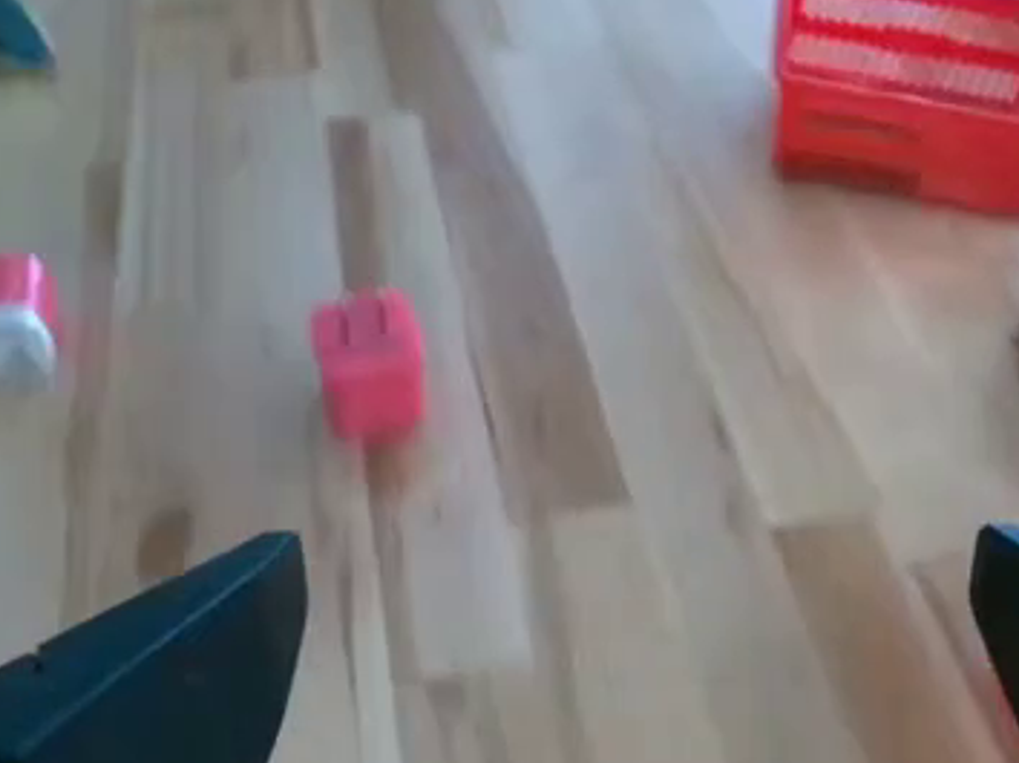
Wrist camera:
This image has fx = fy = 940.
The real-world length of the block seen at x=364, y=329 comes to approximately 5.1 centimeters.
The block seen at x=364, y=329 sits 31.0 centimeters from the camera.
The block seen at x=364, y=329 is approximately 3.2 centimeters in width.
